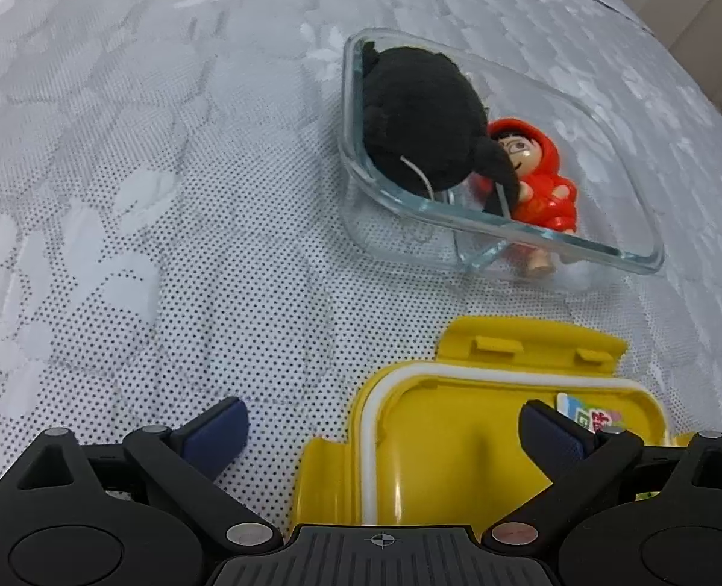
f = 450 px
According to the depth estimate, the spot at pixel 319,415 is 169 mm from the camera.
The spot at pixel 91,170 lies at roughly 184 mm from the camera.
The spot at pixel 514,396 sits 197 mm from the camera.
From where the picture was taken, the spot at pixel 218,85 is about 237 mm away.
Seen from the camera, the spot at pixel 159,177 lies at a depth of 194 mm.
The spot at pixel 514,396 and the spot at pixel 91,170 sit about 227 mm from each other.
